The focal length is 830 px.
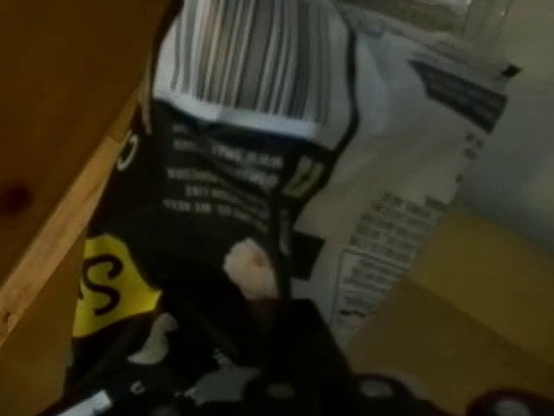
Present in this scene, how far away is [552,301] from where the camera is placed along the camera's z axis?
1.226ft

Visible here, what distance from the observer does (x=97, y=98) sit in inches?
21.95

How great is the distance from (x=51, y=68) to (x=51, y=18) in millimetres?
32

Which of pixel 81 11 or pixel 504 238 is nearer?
pixel 504 238

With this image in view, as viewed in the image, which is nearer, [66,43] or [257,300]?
[257,300]

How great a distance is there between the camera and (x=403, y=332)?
39.8 centimetres

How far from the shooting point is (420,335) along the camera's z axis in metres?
0.393

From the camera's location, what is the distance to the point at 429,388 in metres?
0.381

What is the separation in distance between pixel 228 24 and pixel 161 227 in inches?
1.52

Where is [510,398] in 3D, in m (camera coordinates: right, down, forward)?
(0.034, 0.028, 0.130)

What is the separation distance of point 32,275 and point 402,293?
0.867 feet

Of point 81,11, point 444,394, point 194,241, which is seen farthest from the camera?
point 81,11

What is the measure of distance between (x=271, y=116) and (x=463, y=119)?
1.73 inches

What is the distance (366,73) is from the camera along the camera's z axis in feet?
0.540

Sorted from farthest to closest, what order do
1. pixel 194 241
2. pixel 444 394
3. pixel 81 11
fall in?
pixel 81 11 > pixel 444 394 > pixel 194 241

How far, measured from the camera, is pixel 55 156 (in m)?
0.556

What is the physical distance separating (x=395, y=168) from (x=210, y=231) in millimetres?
42

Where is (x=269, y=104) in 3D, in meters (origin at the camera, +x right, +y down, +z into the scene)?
(-0.002, -0.019, 0.154)

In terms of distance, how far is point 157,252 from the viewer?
0.155 metres

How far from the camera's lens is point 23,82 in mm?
522

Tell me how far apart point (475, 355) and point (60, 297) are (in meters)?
0.268

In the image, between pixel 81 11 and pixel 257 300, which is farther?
pixel 81 11

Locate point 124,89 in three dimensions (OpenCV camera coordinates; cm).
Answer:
(-10.5, -8.2, 56.6)
